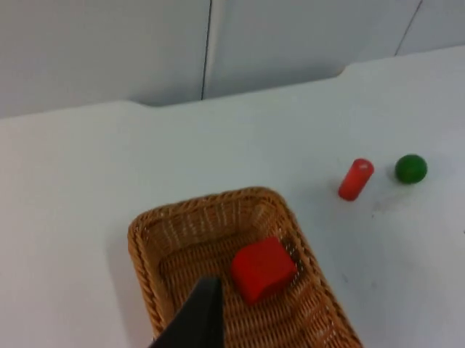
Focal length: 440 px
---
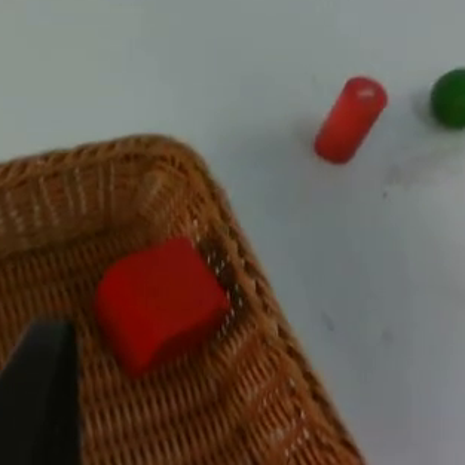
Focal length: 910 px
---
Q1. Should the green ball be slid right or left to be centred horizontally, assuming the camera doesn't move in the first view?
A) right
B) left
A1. B)

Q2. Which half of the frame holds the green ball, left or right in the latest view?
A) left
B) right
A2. B)

